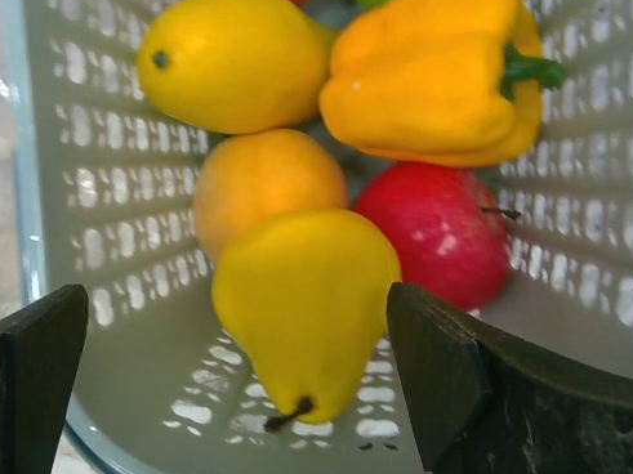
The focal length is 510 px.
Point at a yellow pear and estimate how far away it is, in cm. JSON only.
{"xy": [303, 299], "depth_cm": 17.5}
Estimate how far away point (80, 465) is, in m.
0.366
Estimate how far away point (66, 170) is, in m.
0.171
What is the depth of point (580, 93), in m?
0.180
